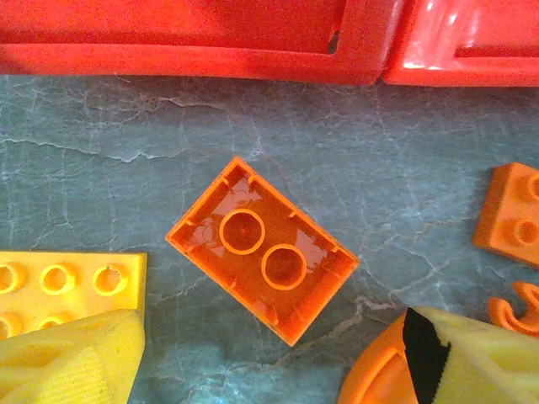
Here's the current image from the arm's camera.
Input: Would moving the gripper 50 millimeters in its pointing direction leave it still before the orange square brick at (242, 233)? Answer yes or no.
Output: No
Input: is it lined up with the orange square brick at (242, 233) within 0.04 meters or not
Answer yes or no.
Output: Yes
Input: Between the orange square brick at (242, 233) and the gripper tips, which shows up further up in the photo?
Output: The orange square brick at (242, 233)
